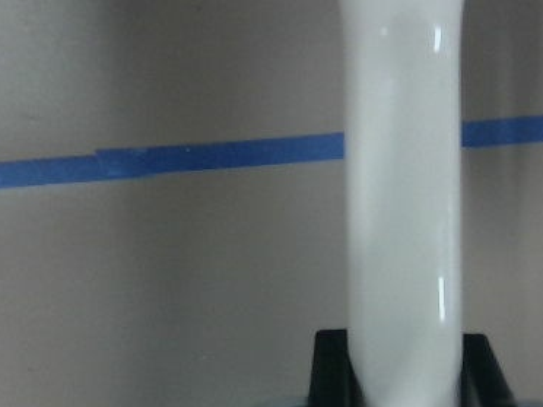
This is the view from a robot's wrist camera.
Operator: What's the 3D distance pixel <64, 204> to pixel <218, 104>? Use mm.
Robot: 67 mm
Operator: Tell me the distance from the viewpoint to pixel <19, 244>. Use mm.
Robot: 256 mm
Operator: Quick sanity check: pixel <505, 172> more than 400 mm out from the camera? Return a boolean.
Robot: False
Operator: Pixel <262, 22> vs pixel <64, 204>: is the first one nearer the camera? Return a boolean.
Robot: True
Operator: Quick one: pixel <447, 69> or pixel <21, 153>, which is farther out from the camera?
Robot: Pixel <21, 153>
